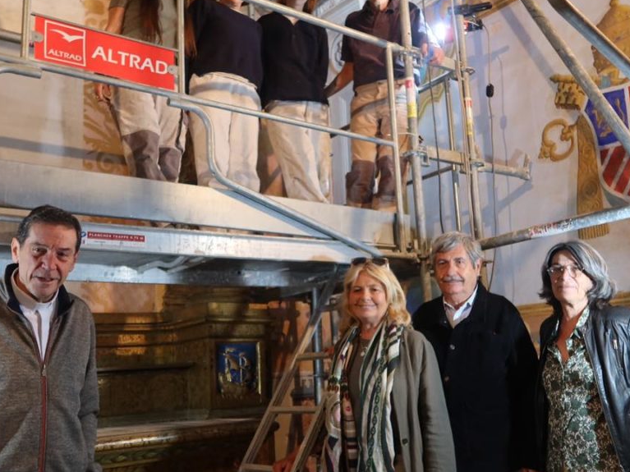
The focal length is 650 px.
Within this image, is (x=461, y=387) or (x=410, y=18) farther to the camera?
(x=410, y=18)

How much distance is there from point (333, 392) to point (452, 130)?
2.15 m

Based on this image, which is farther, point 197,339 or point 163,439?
point 197,339

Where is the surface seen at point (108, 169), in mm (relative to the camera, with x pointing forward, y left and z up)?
(4719, 1473, 476)

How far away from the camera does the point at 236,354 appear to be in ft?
15.1

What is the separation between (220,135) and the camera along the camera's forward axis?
355cm

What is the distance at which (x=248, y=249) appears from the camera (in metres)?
3.09

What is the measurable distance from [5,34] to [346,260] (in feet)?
6.17

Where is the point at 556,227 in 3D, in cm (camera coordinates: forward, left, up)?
(306, -115, 4)

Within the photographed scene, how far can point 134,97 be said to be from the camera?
3.42m

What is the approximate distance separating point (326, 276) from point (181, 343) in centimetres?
143

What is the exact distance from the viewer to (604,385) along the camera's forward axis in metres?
2.25

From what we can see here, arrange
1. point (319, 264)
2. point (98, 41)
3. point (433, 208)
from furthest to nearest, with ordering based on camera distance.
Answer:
point (433, 208)
point (319, 264)
point (98, 41)

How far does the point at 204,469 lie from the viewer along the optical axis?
4109 millimetres

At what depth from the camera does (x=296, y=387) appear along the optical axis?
466cm

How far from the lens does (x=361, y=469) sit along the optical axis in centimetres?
231

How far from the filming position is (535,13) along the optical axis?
319 cm

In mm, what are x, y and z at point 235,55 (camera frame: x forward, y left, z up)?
(3701, 448, 1019)

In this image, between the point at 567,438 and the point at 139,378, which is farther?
the point at 139,378

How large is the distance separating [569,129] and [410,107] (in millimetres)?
1269

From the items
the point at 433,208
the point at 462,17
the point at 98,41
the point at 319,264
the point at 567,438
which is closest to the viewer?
the point at 567,438

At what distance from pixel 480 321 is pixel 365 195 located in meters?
1.66

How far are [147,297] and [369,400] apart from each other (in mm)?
2963
